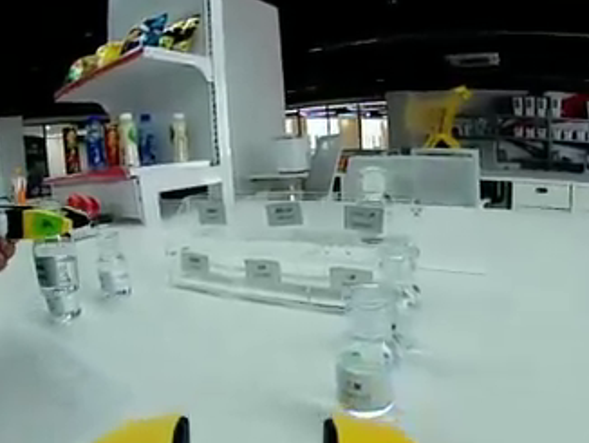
Q1. Distance of the lone bottle at (x=365, y=355) relative to the surface at (x=481, y=246)? [meters]
A1. about 0.51 m

Q2. When you look at this photo, can you tell me which of the two, the surface at (x=504, y=67) or the lone bottle at (x=365, y=355), is positioned farther away from the camera that took it?
A2. the surface at (x=504, y=67)

Q3. Depth-wise, how much farther is the surface at (x=483, y=58) than the surface at (x=208, y=105)? [meters]
A3. about 4.08 m

Q4. How far does the camera sit from the surface at (x=241, y=87)? [meters]
A4. about 3.23 m

Q5. please estimate depth for the surface at (x=154, y=80)
[meters]
A5. about 1.27 m

Q6. Estimate the true distance between the surface at (x=504, y=67) and the surface at (x=241, y=87). [meters]
A6. about 4.61 m

Q7. How far does the surface at (x=481, y=246) lie from the point of view of this shot? [meters]
A7. about 0.65 m

